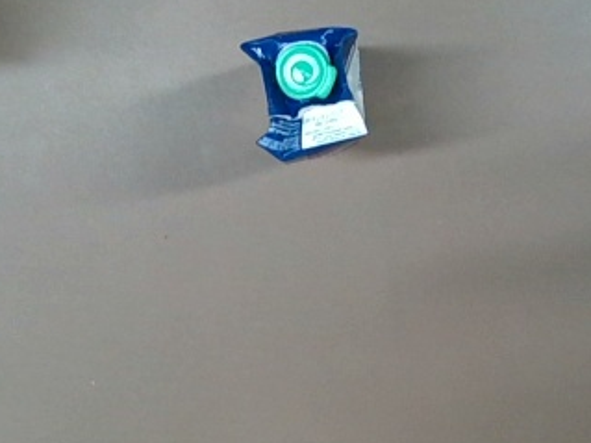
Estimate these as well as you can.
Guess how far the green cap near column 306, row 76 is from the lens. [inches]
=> 16.2 in.
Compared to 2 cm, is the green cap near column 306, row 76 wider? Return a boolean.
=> True
